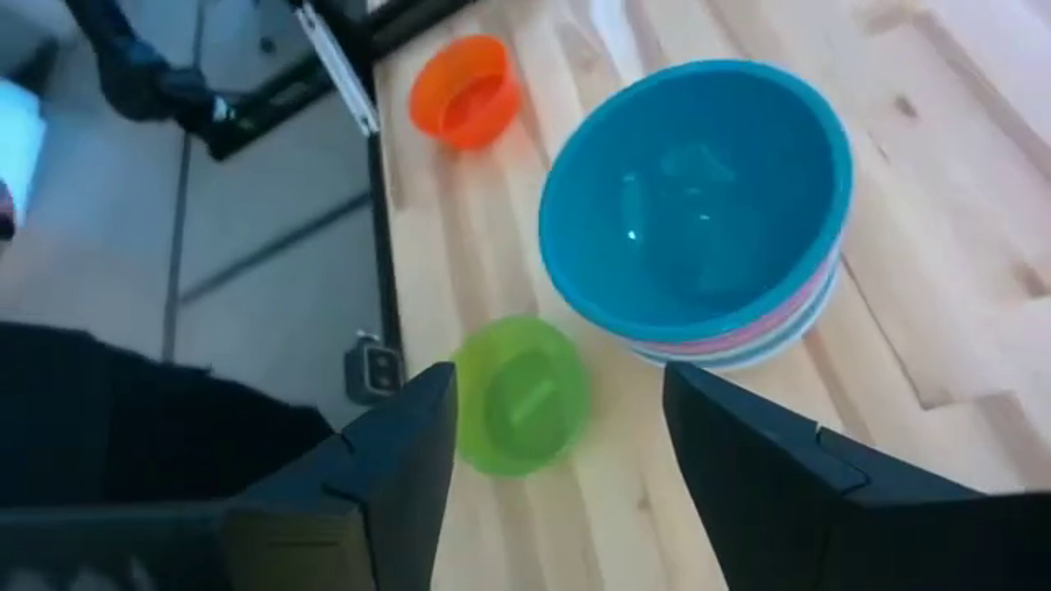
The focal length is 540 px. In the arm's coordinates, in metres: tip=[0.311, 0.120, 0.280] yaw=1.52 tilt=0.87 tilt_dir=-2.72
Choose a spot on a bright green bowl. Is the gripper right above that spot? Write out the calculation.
Bright green bowl: at (519, 368)
Going straight down, the gripper lands at: (749, 475)
Error right in the picture ~ -0.164 m
Error up in the picture ~ 0.088 m
Picture right, in the arm's axes = (cos(yaw), sin(yaw)) = (cos(1.52), sin(1.52)) = (0.051, 0.999)
Picture up, in the arm's axes = (-sin(yaw), cos(yaw)) = (-0.999, 0.051)
Move = error right * picture right + error up * picture up = -0.164 * (0.051, 0.999) + 0.088 * (-0.999, 0.051) = (-0.096, -0.159) m
New position = tip + move = (0.311, 0.120) + (-0.096, -0.159) = (0.215, -0.039) m
Distance to move = sqrt((-0.096)**2 + (-0.159)**2) = 0.186 m
Lined up (within 0.02 m)? 0.186 >= 0.02, so no
